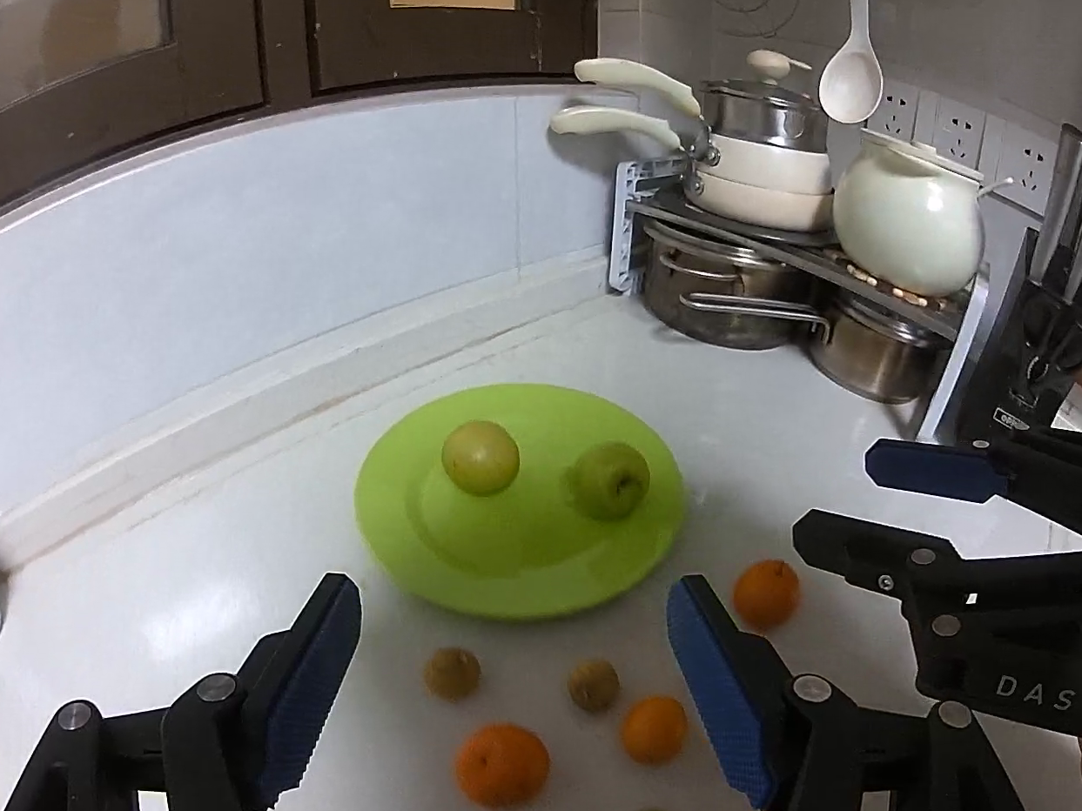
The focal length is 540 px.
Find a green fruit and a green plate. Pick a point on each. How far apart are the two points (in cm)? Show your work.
Green fruit: at (478, 452), depth ≈ 34.2 cm
Green plate: at (517, 553), depth ≈ 33.0 cm
Offset in the image plane ≈ 6.8 cm
Depth offset = 34.2 - 33.0 = 1.2 cm
Straight-line distance = √(offset in the image plane² + depth offset²) = √(6.8² + 1.2²) = 6.9 cm
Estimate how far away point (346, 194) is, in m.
0.39
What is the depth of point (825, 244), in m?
0.44
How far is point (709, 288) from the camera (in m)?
0.50
